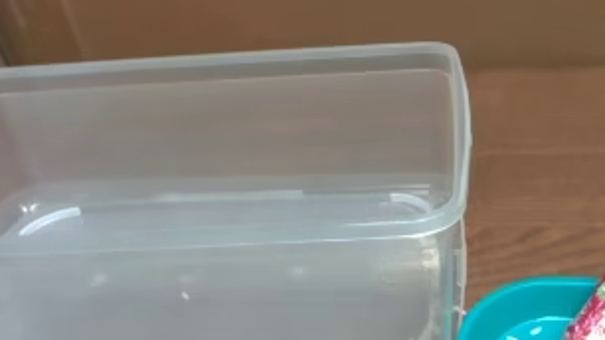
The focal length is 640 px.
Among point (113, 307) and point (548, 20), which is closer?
point (113, 307)

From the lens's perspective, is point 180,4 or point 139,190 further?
point 180,4

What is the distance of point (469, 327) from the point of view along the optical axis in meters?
0.299

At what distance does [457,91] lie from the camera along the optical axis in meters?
0.325

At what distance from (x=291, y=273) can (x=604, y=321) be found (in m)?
0.146

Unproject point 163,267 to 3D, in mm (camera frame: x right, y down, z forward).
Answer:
(-54, 39, 274)

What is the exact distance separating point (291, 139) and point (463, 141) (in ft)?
0.555

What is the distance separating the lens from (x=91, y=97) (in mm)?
442

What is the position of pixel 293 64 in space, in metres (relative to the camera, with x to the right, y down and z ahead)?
(-0.004, -0.065, 0.401)

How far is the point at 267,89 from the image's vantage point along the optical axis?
412 millimetres

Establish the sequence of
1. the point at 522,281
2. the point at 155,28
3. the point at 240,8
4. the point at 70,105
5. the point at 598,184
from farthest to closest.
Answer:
the point at 155,28 > the point at 240,8 > the point at 70,105 > the point at 598,184 > the point at 522,281

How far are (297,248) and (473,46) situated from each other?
0.412 meters

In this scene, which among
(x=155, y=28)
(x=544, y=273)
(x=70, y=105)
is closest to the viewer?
(x=544, y=273)

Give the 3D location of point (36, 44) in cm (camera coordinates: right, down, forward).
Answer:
(-28.1, -13.6, 76.2)

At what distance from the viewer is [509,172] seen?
0.438 meters

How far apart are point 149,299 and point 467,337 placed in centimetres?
14.3

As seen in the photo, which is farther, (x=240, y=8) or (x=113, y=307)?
(x=240, y=8)

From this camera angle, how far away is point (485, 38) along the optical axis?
589 mm

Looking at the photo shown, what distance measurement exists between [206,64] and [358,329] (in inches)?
8.30

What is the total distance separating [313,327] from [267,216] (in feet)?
0.549

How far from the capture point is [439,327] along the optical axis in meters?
0.268

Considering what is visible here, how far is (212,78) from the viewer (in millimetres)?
417

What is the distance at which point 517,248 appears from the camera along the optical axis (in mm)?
370
